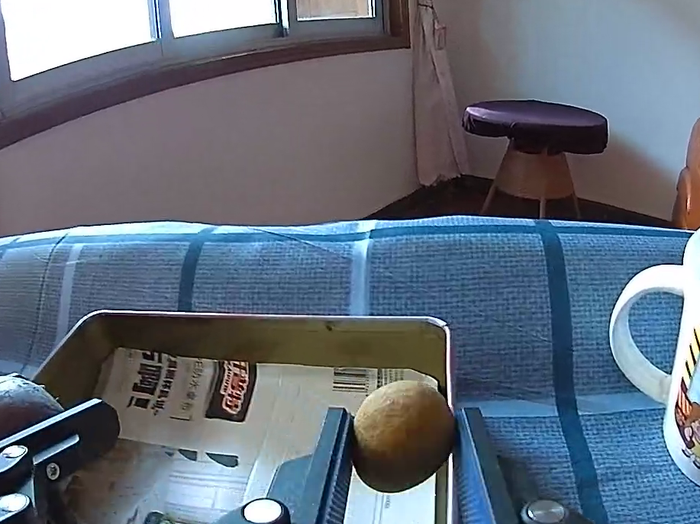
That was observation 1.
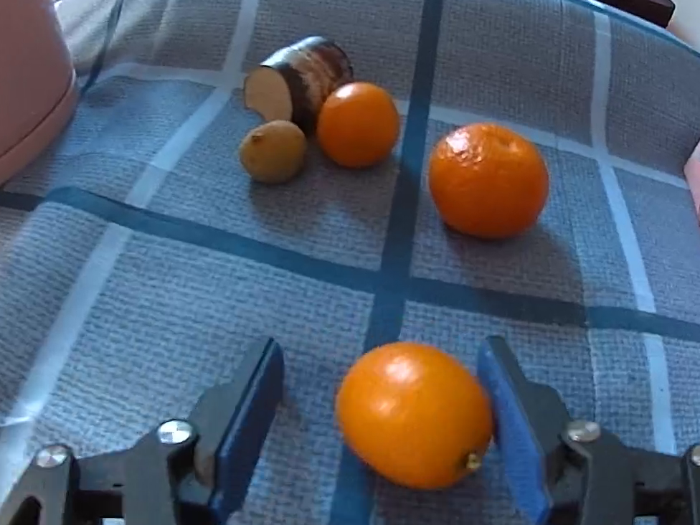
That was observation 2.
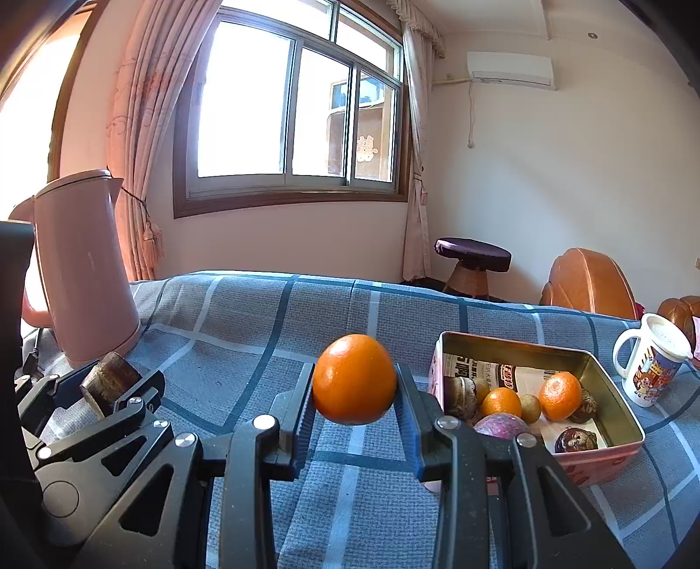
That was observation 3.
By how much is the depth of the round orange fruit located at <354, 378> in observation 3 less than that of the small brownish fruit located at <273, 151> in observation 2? 0.07 meters.
